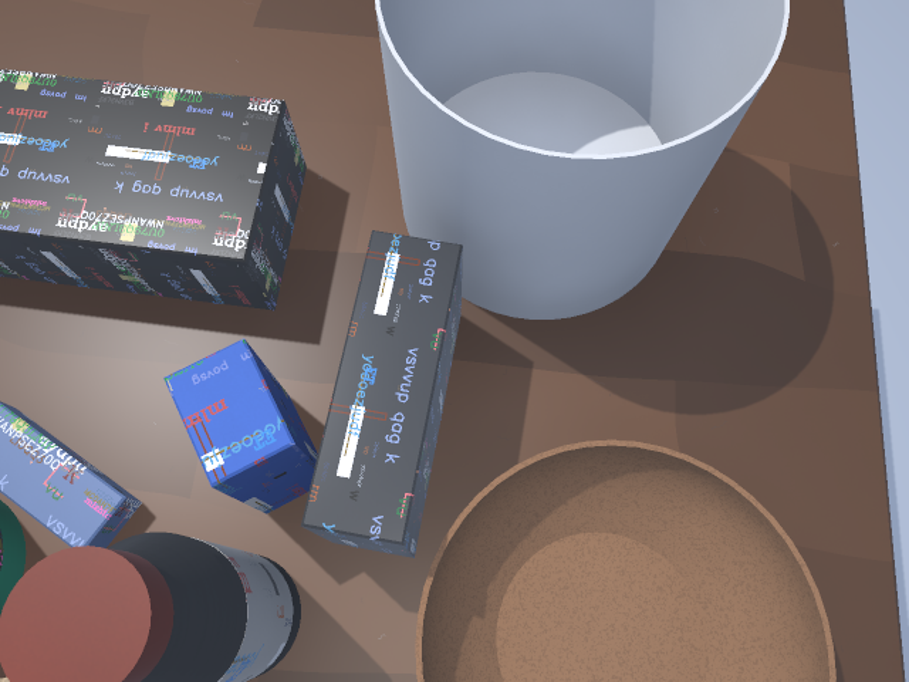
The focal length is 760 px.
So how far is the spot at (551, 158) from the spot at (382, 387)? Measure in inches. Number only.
3.3
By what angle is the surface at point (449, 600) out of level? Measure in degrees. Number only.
55
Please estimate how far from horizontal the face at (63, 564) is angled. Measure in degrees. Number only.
0
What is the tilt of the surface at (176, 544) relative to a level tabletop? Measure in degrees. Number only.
72
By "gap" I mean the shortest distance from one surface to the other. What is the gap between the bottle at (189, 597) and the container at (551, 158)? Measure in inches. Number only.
4.8
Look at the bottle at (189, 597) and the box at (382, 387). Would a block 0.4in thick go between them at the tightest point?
yes
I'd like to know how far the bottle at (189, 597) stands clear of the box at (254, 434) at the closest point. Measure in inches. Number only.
0.6
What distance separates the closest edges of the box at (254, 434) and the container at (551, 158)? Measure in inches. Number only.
3.0
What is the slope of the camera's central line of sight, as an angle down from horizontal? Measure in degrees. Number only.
71
